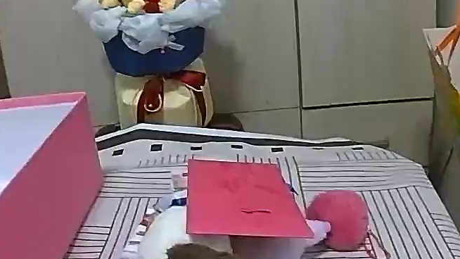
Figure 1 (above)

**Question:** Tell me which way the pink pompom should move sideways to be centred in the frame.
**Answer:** left

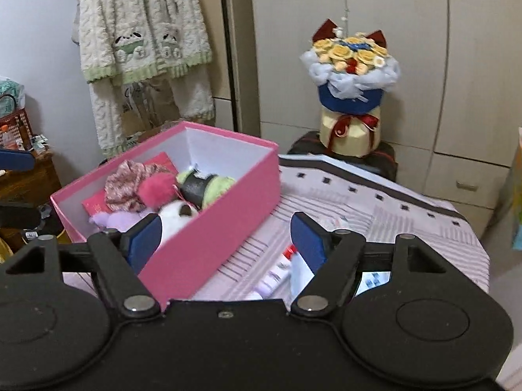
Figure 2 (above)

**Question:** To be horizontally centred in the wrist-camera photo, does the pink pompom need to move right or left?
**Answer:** right

